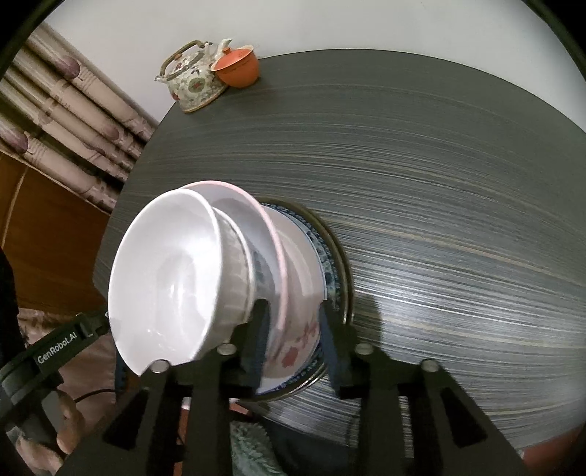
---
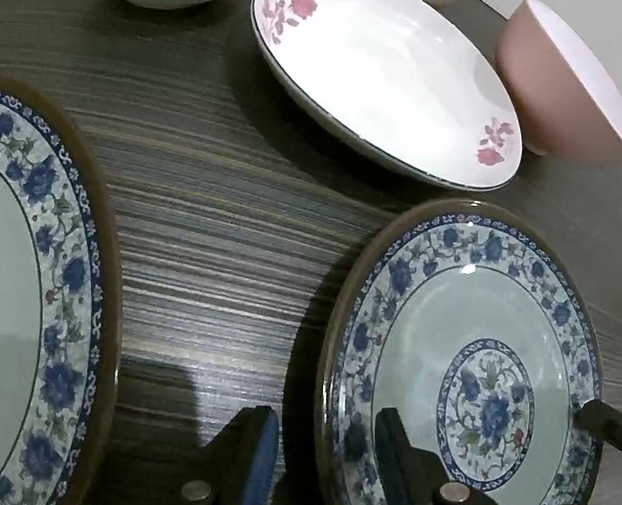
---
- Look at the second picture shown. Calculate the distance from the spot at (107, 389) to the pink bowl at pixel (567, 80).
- The pink bowl at pixel (567, 80) lies at a distance from the spot at (107, 389) of about 263 millimeters.
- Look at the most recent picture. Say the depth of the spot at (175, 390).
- The spot at (175, 390) lies at roughly 111 millimeters from the camera.
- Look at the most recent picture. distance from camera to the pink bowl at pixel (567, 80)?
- In camera coordinates, the pink bowl at pixel (567, 80) has a depth of 177 millimeters.
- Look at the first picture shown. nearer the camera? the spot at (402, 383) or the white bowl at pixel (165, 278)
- For the spot at (402, 383) versus the white bowl at pixel (165, 278), closer to the camera is the spot at (402, 383).
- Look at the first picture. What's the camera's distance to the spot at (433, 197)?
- The photo places the spot at (433, 197) at a depth of 184 millimeters.
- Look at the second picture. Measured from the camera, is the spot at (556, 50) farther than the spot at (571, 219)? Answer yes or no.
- no
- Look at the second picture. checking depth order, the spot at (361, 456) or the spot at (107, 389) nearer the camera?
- Of the spot at (361, 456) and the spot at (107, 389), the shallower in depth is the spot at (107, 389).
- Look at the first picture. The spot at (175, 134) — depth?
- The distance between the lens and the spot at (175, 134) is 367 millimeters.
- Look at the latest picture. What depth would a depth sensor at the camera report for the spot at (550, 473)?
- The camera is separated from the spot at (550, 473) by 154 millimeters.
